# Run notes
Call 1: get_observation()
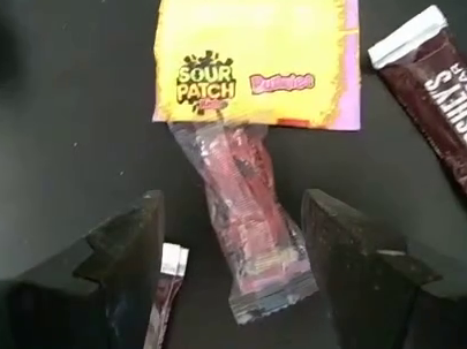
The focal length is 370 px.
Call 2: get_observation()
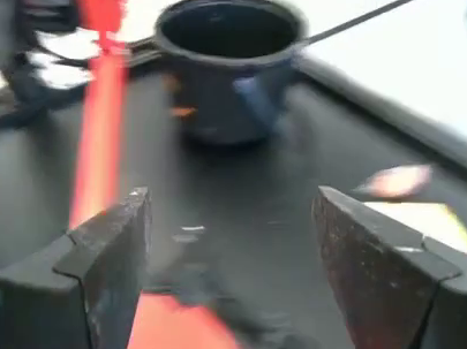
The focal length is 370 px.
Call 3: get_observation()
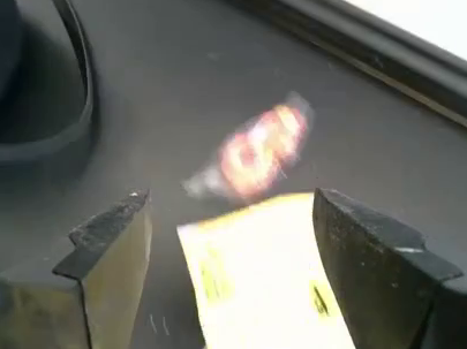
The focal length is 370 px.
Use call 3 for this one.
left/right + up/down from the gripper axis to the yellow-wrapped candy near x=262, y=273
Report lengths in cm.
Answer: 1.9 centimetres to the right / 5.8 centimetres down
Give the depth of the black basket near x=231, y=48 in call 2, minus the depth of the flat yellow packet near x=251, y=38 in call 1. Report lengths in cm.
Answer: 35.9 centimetres
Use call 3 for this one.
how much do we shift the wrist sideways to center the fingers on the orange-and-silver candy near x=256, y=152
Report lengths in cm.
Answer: 2.1 centimetres to the right
